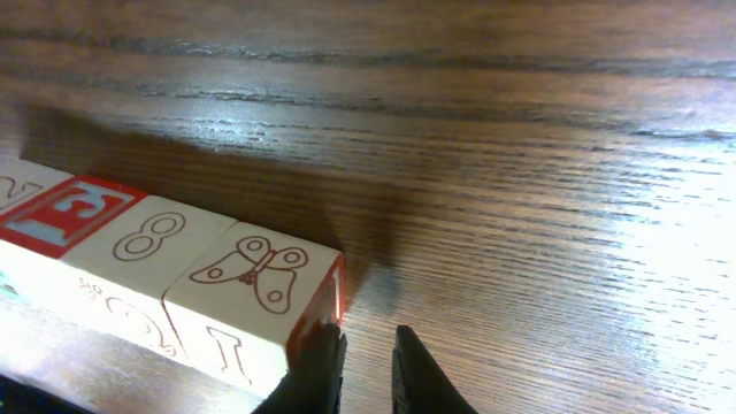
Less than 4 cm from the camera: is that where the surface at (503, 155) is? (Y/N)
N
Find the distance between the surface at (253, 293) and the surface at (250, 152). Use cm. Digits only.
3.3
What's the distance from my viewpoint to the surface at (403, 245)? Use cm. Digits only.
8.8
